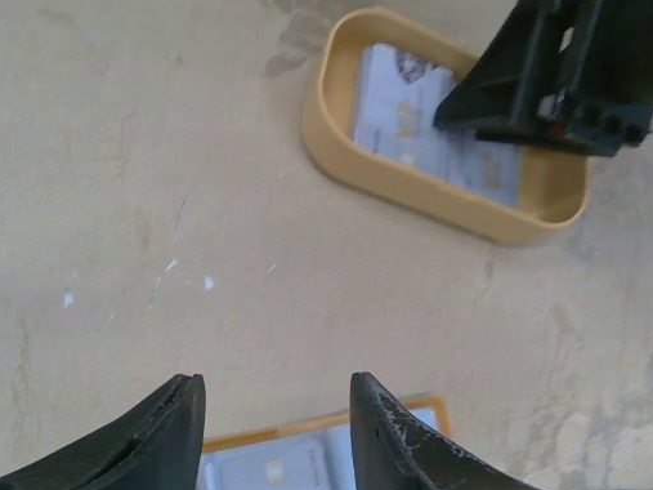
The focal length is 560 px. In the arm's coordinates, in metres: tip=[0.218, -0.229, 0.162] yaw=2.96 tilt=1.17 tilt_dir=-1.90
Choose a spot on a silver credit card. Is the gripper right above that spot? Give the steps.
Silver credit card: at (274, 481)
Spot straight below the gripper: (190, 426)
Gap right in the picture ≈ 0.041 m
Gap up in the picture ≈ -0.026 m
Picture right, in the arm's axes = (cos(yaw), sin(yaw)) = (cos(2.96), sin(2.96)) = (-0.984, 0.181)
Picture up, in the arm's axes = (-sin(yaw), cos(yaw)) = (-0.181, -0.984)
Move = gap right × picture right + gap up × picture up = 0.041 × (-0.984, 0.181) + (-0.026) × (-0.181, -0.984) = (-0.036, 0.033) m
New position = tip + move = (0.218, -0.229) + (-0.036, 0.033) = (0.182, -0.196) m
Length of the move = √((-0.036)² + 0.033²) = 0.049 m
Lined up (within 0.02 m)? 0.049 ≥ 0.02, so no
